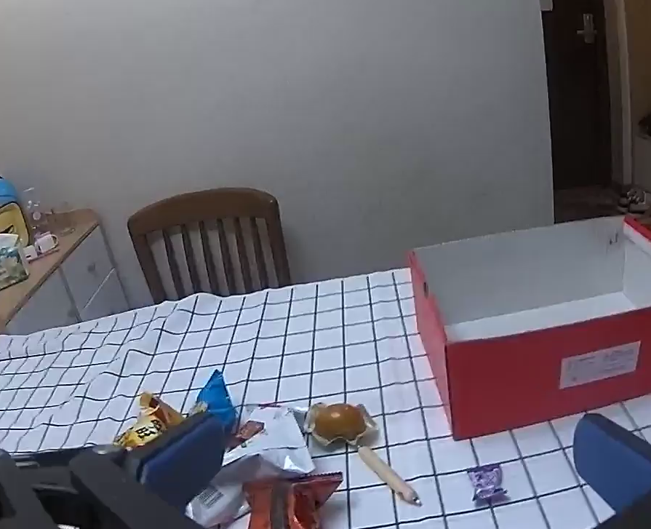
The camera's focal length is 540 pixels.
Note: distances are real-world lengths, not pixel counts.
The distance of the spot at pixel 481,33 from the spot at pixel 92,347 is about 1.18m.
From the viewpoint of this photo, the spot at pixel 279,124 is 1.38m away.
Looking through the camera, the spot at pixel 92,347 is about 0.78m away.
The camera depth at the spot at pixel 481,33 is 1.30m.
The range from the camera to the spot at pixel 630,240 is 0.58m.
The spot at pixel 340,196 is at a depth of 1.46m.
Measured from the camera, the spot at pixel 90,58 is 1.28m away.
